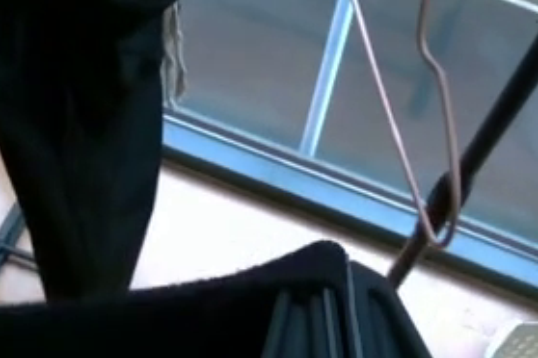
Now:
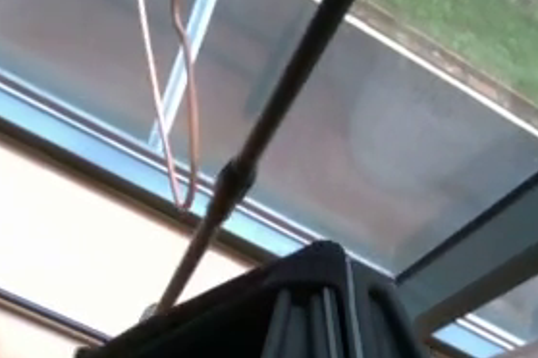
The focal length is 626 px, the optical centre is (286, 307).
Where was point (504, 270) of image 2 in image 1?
out of view
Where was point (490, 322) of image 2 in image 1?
out of view
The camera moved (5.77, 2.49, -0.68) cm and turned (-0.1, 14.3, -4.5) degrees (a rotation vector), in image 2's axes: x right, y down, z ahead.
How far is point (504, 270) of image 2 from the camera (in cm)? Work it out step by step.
Same point in image 1: out of view, so can't triangulate
Depth ≈ 113.7 cm
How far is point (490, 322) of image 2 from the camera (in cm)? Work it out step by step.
Same point in image 1: out of view, so can't triangulate
Depth ≈ 163.6 cm
